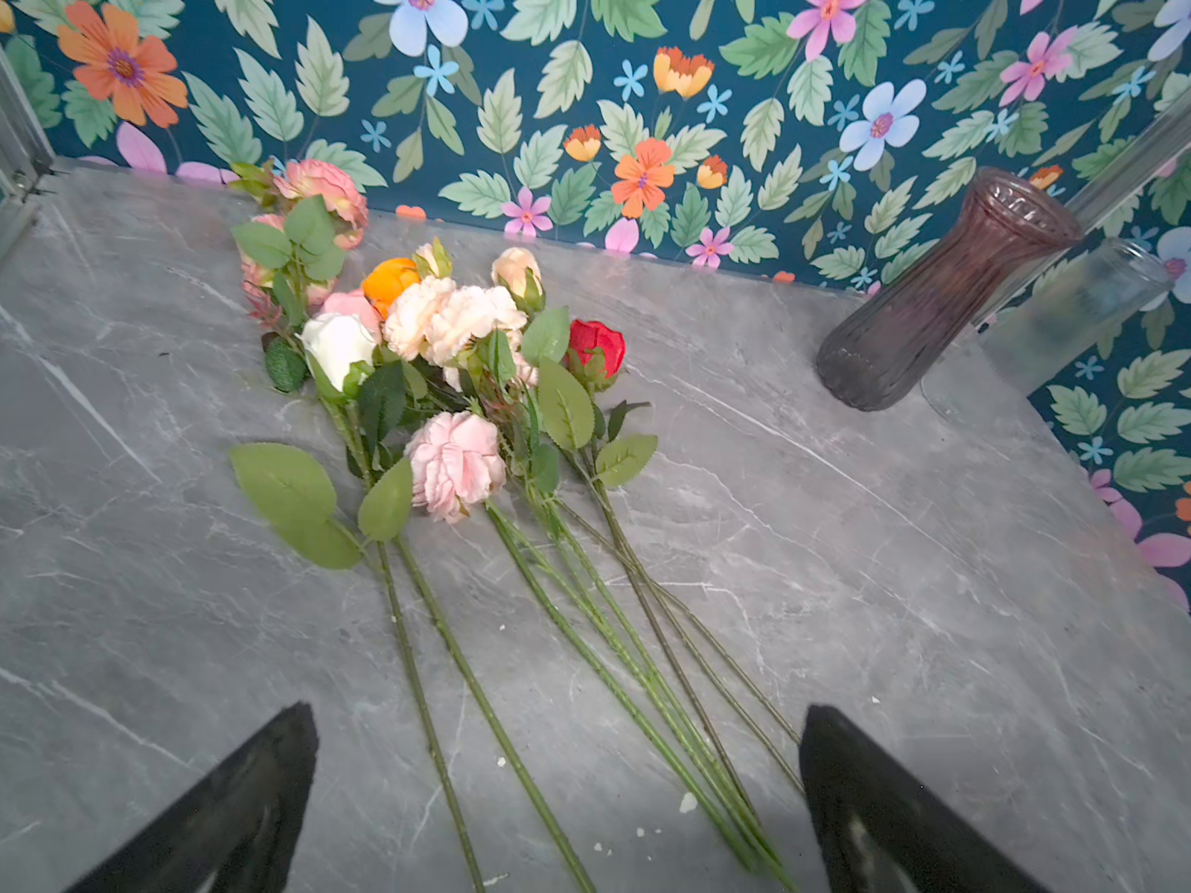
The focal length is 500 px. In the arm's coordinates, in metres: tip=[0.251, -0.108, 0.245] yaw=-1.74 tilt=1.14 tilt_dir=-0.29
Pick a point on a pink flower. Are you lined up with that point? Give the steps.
Pink flower: at (459, 469)
Going straight down, the gripper lands at: (446, 823)
Error right in the image: about -0.020 m (measured in the arm's xy plane; from this camera angle, the point appears right of the landing spot)
Error up in the image: about 0.178 m
Image right, in the arm's axes = (cos(yaw), sin(yaw)) = (cos(-1.74), sin(-1.74)) = (-0.168, -0.986)
Image up, in the arm's axes = (-sin(yaw), cos(yaw)) = (0.986, -0.168)
Move = error right * image right + error up * image up = -0.020 * (-0.168, -0.986) + 0.178 * (0.986, -0.168) = (0.179, -0.010) m
Goal = tip + move = (0.251, -0.108) + (0.179, -0.010) = (0.430, -0.118) m
Length of the move = sqrt(0.179^2 + (-0.010)^2) = 0.179 m
Lined up (within 0.02 m)? 0.179 >= 0.02, so no
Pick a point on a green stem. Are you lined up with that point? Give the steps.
Green stem: at (420, 581)
Going straight down, the gripper lands at: (446, 823)
Error right in the image: about -0.034 m
Error up in the image: about 0.123 m
Image right, in the arm's axes = (cos(yaw), sin(yaw)) = (cos(-1.74), sin(-1.74)) = (-0.168, -0.986)
Image up, in the arm's axes = (-sin(yaw), cos(yaw)) = (0.986, -0.168)
Move = error right * image right + error up * image up = -0.034 * (-0.168, -0.986) + 0.123 * (0.986, -0.168) = (0.127, 0.013) m
Goal = tip + move = (0.251, -0.108) + (0.127, 0.013) = (0.378, -0.095) m
Length of the move = sqrt(0.127^2 + 0.013^2) = 0.128 m
Lined up (within 0.02 m)? 0.128 >= 0.02, so no
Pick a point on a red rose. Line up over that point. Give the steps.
Red rose: at (593, 336)
Going straight down, the gripper lands at: (446, 823)
Error right in the image: about 0.080 m
Error up in the image: about 0.329 m
Image right, in the arm's axes = (cos(yaw), sin(yaw)) = (cos(-1.74), sin(-1.74)) = (-0.168, -0.986)
Image up, in the arm's axes = (-sin(yaw), cos(yaw)) = (0.986, -0.168)
Move = error right * image right + error up * image up = 0.080 * (-0.168, -0.986) + 0.329 * (0.986, -0.168) = (0.311, -0.134) m
Goal = tip + move = (0.251, -0.108) + (0.311, -0.134) = (0.562, -0.242) m
Length of the move = sqrt(0.311^2 + (-0.134)^2) = 0.339 m
Lined up already (within 0.02 m)? 0.339 >= 0.02, so no
